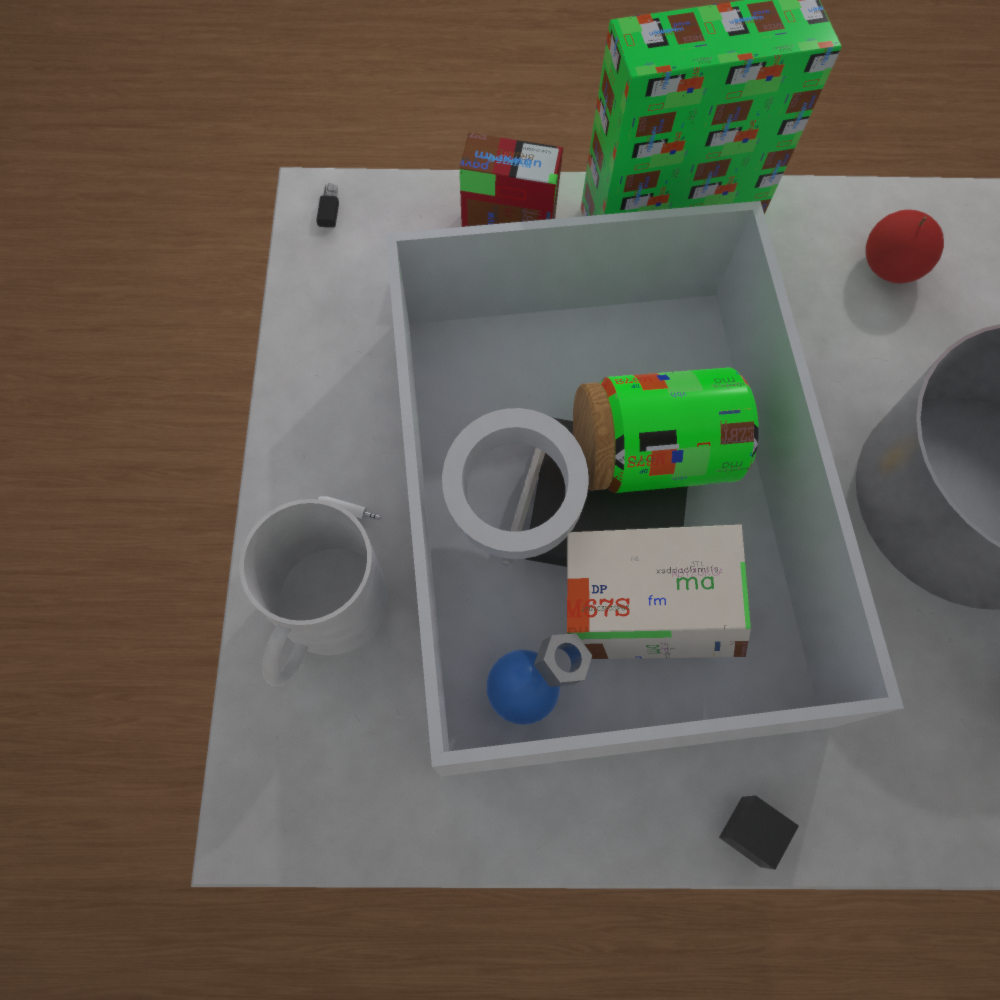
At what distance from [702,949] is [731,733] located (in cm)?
101.3

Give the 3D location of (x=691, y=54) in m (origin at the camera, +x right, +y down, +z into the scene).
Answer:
(0.139, -0.324, 0.612)

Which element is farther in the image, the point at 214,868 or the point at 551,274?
the point at 551,274

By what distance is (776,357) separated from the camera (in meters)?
0.655

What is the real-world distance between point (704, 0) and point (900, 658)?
2.042 metres

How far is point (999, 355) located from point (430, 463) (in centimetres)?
47.2

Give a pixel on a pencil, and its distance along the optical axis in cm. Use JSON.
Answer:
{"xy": [526, 497], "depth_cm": 66.5}

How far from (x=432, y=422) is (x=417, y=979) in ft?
3.436

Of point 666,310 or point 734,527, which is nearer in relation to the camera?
point 734,527

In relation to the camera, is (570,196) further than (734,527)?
Yes

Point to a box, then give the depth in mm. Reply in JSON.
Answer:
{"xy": [508, 180], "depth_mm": 716}

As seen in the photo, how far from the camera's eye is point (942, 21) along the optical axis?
212.9 cm

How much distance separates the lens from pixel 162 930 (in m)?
1.372

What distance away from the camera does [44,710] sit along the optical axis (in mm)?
1492

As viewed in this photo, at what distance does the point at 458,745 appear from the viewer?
0.633m

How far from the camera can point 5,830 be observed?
142.1 centimetres

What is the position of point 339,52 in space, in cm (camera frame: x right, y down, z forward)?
(-39.3, -109.5, 205.8)

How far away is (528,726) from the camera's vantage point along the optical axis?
0.639m

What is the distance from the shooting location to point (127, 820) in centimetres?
143.0
